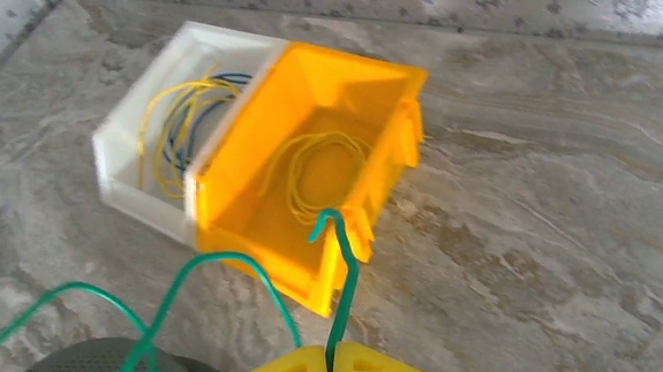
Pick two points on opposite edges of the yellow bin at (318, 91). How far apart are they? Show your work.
Physical size ≈ 17.0 cm
Edge pixels: (258, 260), (368, 59)
Apparent size = sqrt((368 - 258)^2 + (260 - 59)^2) = 229 px
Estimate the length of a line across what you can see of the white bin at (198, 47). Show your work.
Physical size ≈ 18.5 cm
Edge pixels: (132, 216), (218, 27)
Apparent size = sqrt((218 - 132)^2 + (216 - 27)^2) = 208 px
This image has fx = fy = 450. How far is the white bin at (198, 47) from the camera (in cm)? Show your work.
Depth = focal length * physical size / apparent size = 450 * 18.5 / 208 = 40.0 cm
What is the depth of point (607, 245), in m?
0.304
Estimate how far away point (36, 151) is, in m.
0.515
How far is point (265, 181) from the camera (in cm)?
37.8
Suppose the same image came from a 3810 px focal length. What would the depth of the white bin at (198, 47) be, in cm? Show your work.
Depth = focal length * physical size / apparent size = 3810 * 18.5 / 208 = 338.9 cm
